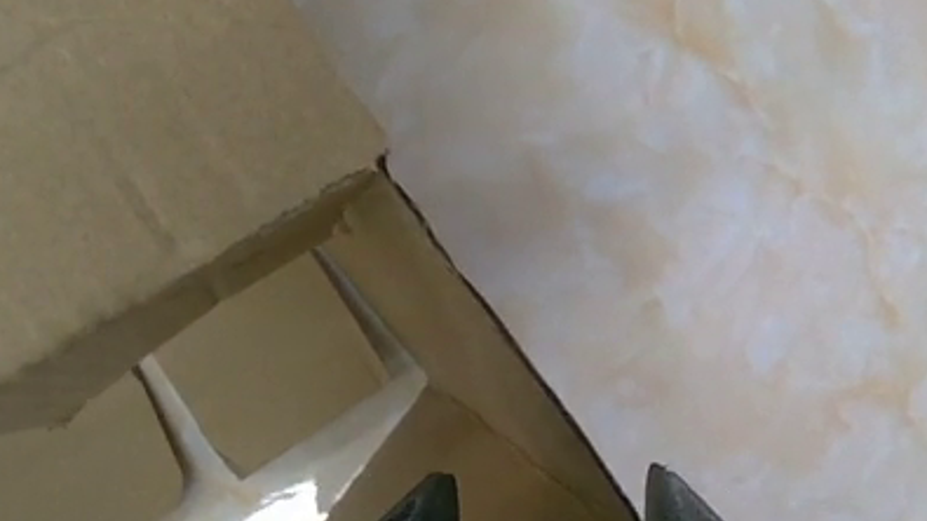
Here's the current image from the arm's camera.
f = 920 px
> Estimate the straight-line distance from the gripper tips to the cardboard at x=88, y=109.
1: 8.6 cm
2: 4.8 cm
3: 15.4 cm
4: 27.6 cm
1: 8.6 cm
